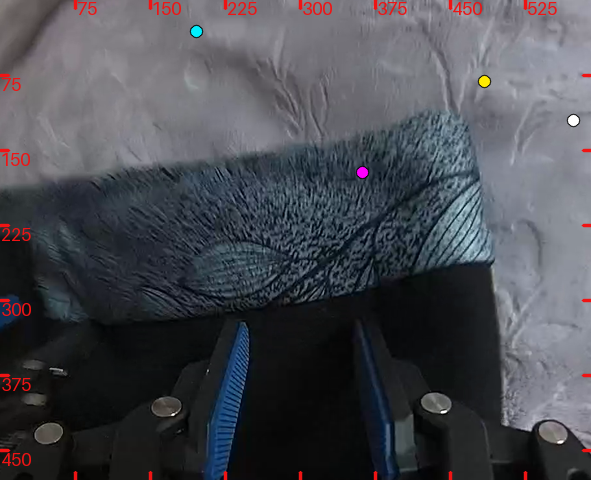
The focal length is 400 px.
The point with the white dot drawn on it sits 133 mm from the camera.
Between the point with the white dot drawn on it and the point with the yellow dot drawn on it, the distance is 43 mm.
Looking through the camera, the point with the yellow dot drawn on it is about 150 mm away.
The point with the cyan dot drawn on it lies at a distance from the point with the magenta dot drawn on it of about 167 mm.
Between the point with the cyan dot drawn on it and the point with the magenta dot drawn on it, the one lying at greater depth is the point with the cyan dot drawn on it.
